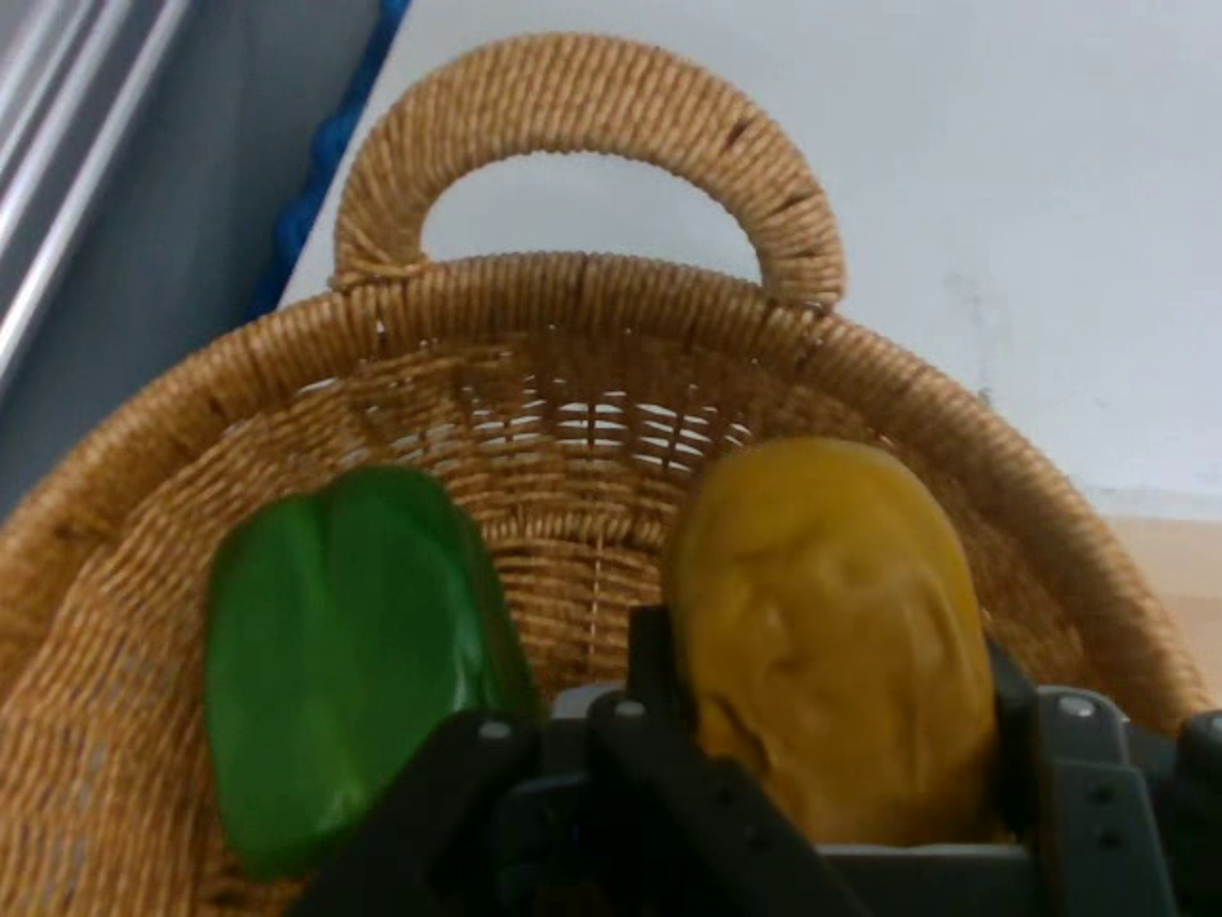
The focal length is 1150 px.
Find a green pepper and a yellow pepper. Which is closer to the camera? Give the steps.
Green pepper: at (363, 625), depth ≈ 24.0 cm
Yellow pepper: at (821, 597), depth ≈ 14.3 cm
Comparison: 14.3 < 24.0
Answer: yellow pepper
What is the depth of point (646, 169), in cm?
35.9
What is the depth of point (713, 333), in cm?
25.7
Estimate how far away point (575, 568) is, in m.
0.30
